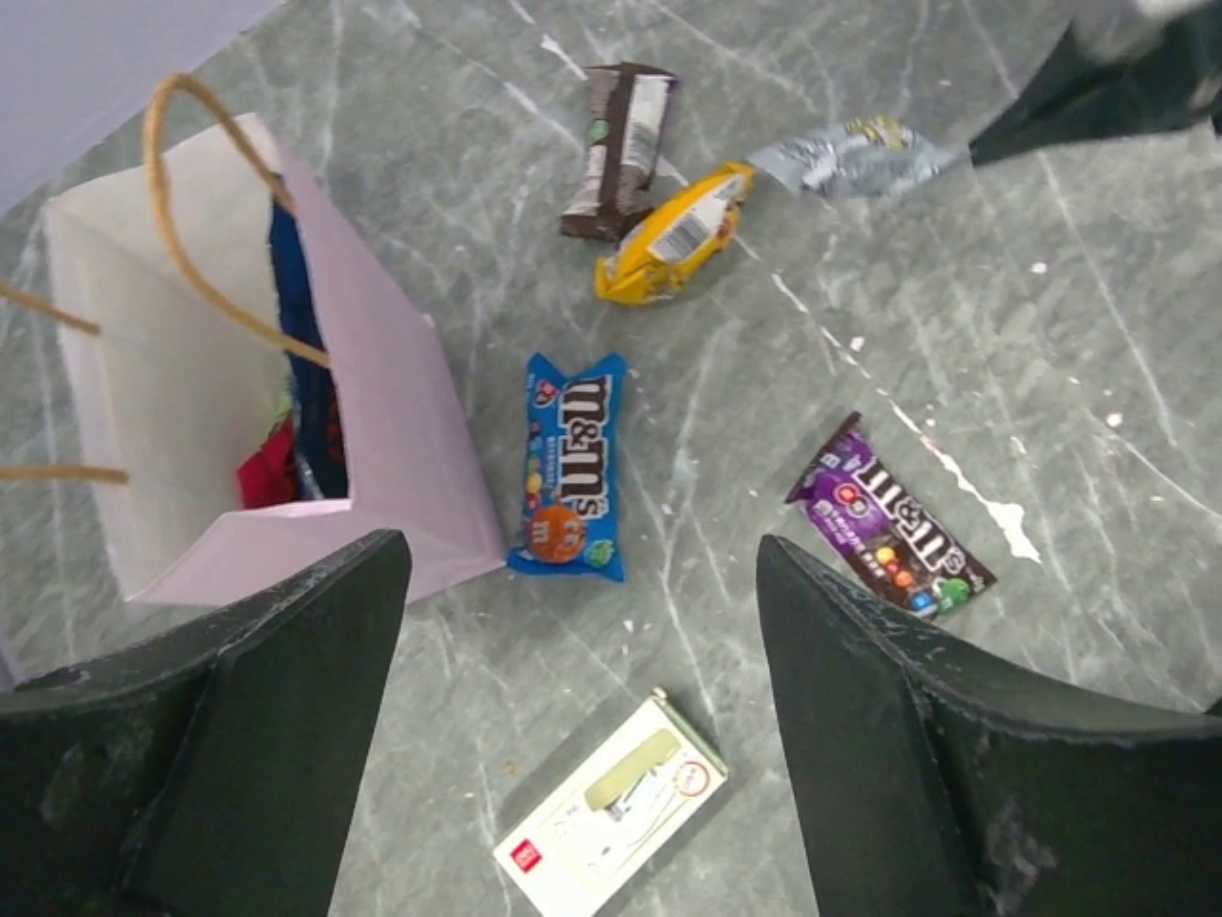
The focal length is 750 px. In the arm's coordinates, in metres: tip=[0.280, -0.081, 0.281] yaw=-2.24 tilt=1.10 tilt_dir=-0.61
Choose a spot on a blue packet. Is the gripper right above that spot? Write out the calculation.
Blue packet: at (569, 524)
Going straight down, the gripper lands at: (675, 607)
Gap right in the picture ≈ -0.055 m
Gap up in the picture ≈ 0.043 m
Picture right, in the arm's axes = (cos(yaw), sin(yaw)) = (cos(-2.24), sin(-2.24)) = (-0.620, -0.784)
Picture up, in the arm's axes = (-sin(yaw), cos(yaw)) = (0.784, -0.620)
Move = gap right · picture right + gap up · picture up = -0.055 · (-0.620, -0.784) + 0.043 · (0.784, -0.620) = (0.068, 0.016) m
New position = tip + move = (0.280, -0.081) + (0.068, 0.016) = (0.348, -0.065) m
Distance to move = √(0.068² + 0.016²) = 0.070 m
Lined up (within 0.02 m)? 0.070 ≥ 0.02, so no
